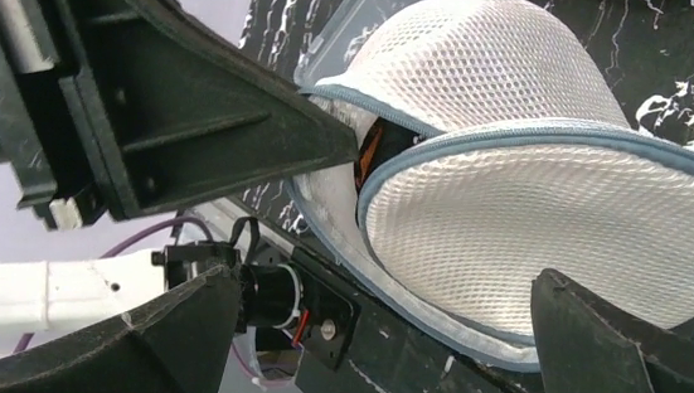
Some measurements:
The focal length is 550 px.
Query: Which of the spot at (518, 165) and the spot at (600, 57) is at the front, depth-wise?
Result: The spot at (518, 165) sits closer.
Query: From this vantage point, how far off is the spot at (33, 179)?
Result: Approximately 6.7 in.
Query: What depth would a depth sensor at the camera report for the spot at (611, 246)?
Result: About 7.4 in from the camera.
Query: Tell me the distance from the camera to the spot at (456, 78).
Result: Estimated at 7.5 in.
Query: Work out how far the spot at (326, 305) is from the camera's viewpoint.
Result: It's roughly 21.2 in from the lens.
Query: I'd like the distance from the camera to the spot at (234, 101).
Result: 7.6 in, roughly.
